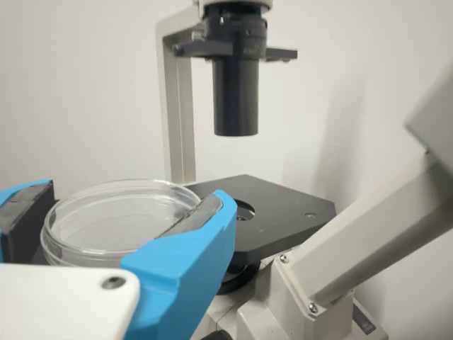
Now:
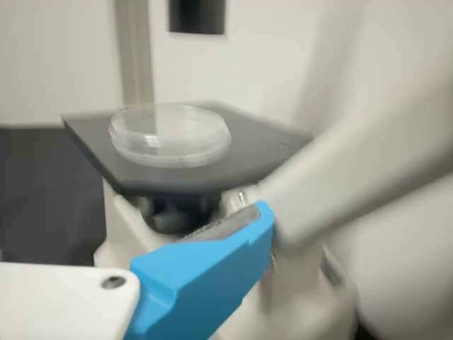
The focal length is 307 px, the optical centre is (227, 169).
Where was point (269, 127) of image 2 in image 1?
[294, 197]
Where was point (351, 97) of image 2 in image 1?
[361, 168]
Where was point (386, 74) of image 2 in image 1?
[387, 150]
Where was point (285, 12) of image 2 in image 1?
[298, 103]
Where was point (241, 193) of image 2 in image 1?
[282, 257]
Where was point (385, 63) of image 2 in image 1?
[385, 141]
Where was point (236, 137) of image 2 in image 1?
[269, 207]
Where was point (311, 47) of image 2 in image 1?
[322, 129]
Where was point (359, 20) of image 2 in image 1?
[359, 109]
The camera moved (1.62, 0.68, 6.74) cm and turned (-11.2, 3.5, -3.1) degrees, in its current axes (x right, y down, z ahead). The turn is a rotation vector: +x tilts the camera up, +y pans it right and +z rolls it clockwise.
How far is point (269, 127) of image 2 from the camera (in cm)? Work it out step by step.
Match in image 1: (294, 197)
Lens distortion: small
Without the rotation = (294, 197) rotated by (11.2, -3.5, 3.1) degrees = (275, 140)
Disparity in y = 140 − 127 = 13 px
Pixels from centre = 140 − 169 = -29 px
Depth = (focal length × move down − pixels from centre × move ahead) / disparity = (307 × 0.68 − (-29) × 6.74) / 13 = (208.76 − (-195.46)) / 13 = 404.22 / 13 = 31.1 cm
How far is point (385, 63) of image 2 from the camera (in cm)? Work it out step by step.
Match in image 1: (385, 141)
Lens distortion: small
Without the rotation = (385, 141) rotated by (11.2, -3.5, 3.1) degrees = (370, 89)
Disparity in y = 89 − 63 = 26 px
Pixels from centre = 89 − 169 = -80 px
Depth = (focal length × move down − pixels from centre × move ahead) / disparity = (307 × 0.68 − (-80) × 6.74) / 26 = (208.76 − (-539.2)) / 26 = 747.96 / 26 = 28.8 cm
